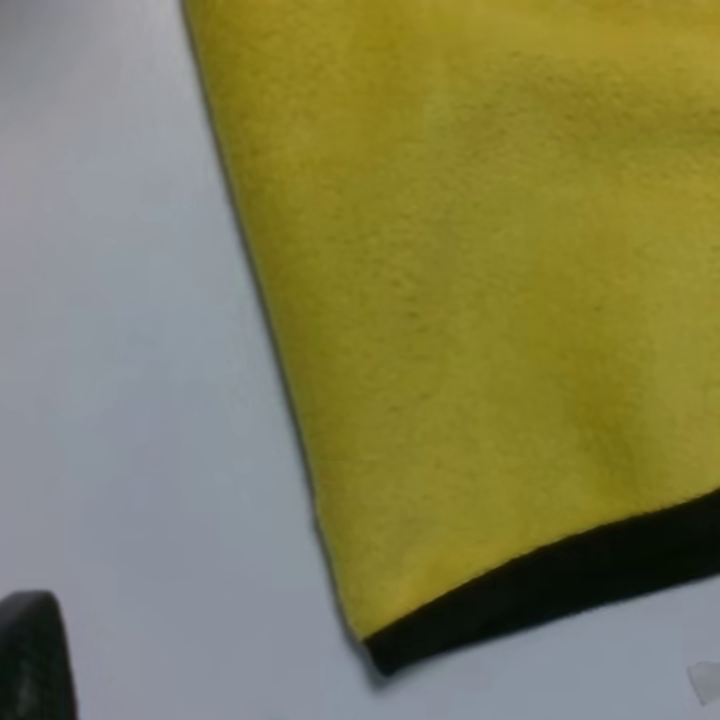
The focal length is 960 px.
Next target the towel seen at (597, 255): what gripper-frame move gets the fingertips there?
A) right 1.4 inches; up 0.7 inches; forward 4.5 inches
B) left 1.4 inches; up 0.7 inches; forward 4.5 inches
A
